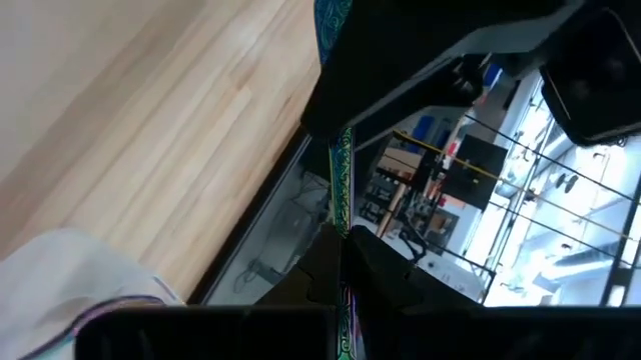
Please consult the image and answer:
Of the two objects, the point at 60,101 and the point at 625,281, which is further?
the point at 625,281

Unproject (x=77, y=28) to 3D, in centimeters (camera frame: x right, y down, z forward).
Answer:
(-13.8, -8.8, 18.4)

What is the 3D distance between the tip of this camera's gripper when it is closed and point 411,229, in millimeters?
3413

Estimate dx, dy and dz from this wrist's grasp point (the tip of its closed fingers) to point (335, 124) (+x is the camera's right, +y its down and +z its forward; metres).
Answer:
(-0.005, -0.037, -0.004)

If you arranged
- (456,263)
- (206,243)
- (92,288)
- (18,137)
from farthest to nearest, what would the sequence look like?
1. (456,263)
2. (206,243)
3. (92,288)
4. (18,137)

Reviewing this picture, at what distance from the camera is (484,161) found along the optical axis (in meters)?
3.187

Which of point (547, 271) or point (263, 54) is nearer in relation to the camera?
point (263, 54)

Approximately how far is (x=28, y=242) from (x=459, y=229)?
3.528 meters

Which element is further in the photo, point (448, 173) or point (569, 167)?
point (569, 167)

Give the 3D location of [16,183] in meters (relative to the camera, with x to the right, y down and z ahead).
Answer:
(-0.180, 0.001, 0.191)

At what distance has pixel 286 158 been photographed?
47.5cm

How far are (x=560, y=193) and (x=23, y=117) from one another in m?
4.634

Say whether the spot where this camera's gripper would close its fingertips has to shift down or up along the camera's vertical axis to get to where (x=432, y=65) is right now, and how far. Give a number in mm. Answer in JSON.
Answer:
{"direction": "up", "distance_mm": 53}

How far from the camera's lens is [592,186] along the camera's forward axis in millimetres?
3666

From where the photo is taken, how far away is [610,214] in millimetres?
3524

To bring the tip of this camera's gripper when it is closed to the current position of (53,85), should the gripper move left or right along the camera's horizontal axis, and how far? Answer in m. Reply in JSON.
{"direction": "left", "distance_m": 0.164}

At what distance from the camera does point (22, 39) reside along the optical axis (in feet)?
0.542

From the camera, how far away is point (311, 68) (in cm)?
44.4

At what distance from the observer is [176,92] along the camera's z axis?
10.41 inches

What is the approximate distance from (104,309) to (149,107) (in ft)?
0.610

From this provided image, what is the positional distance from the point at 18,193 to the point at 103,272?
111mm

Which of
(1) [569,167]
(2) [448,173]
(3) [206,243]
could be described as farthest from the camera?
(1) [569,167]

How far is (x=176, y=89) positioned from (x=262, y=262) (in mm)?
2667

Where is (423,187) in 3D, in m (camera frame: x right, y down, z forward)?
(1.042, 0.054, 3.219)

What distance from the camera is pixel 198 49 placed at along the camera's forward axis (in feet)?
0.867

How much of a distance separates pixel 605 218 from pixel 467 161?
1819mm

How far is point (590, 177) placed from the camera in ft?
12.146
